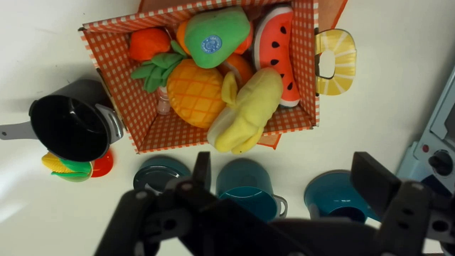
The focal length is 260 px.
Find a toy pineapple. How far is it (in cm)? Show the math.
Position in the image: (196, 94)
Opposite edges: (153, 58), (221, 111)
Size in the image = √((221 - 153)² + (111 - 58)²) = 86 px
True size ≈ 11.0 cm
Distance from the camera = focal length × true size / size in the image = 260 × 11.0 / 86 = 33.3 cm
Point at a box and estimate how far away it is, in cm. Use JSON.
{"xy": [170, 144], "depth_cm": 37.2}
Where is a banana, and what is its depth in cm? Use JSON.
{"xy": [256, 102], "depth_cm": 31.3}
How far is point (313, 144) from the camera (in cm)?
49.2
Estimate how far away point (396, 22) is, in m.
0.383
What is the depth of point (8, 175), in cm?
54.1
